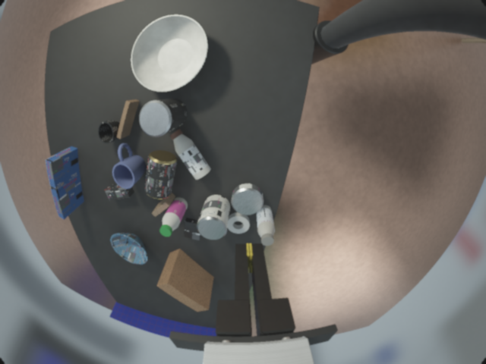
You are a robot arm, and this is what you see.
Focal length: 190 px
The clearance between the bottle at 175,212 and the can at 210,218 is 54 mm.
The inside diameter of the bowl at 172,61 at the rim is 175 mm.
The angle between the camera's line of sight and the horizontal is 64°.
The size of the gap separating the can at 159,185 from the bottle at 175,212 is 29 mm.
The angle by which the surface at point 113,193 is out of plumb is 90°.
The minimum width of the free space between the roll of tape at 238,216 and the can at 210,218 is 13 mm.
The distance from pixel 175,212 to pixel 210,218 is 111 mm.
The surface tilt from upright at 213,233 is 90°.
